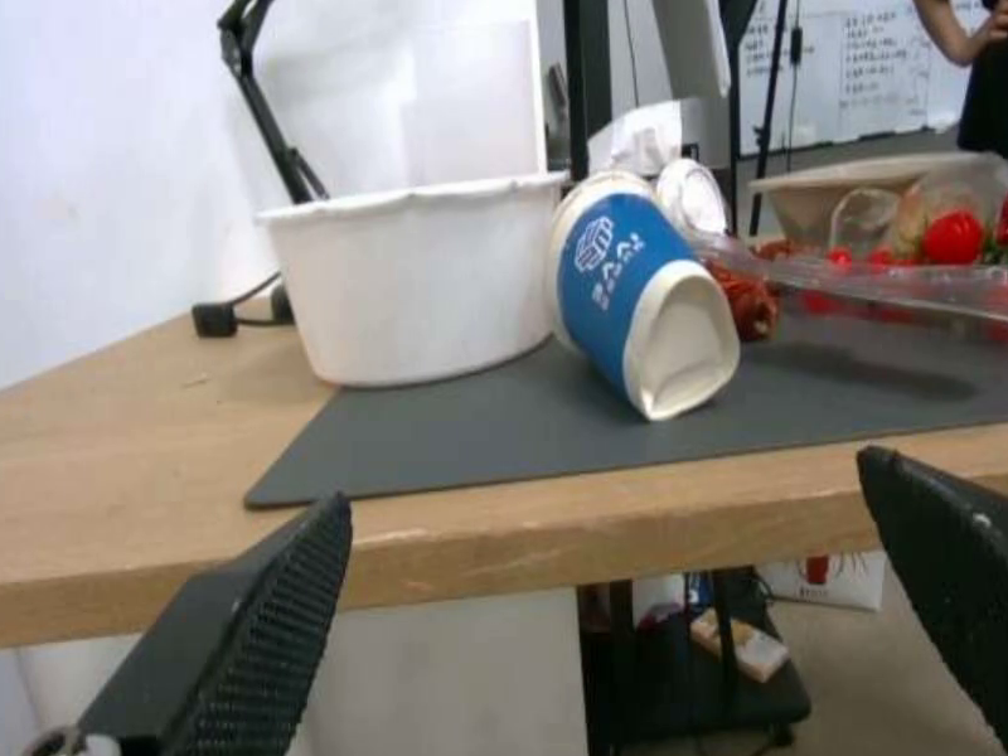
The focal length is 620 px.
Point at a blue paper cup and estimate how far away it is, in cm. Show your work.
Position in the image: (635, 303)
Opposite edges: (562, 201), (701, 403)
Size in the image = √((701 - 562)² + (403 - 201)²) = 245 px
Real size ≈ 12.3 cm
Distance from the camera = focal length × real size / size in the image = 620 × 12.3 / 245 = 31.1 cm
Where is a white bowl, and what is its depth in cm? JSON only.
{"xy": [412, 284], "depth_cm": 36.0}
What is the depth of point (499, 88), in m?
0.736
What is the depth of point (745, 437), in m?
0.266
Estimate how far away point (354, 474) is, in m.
0.281
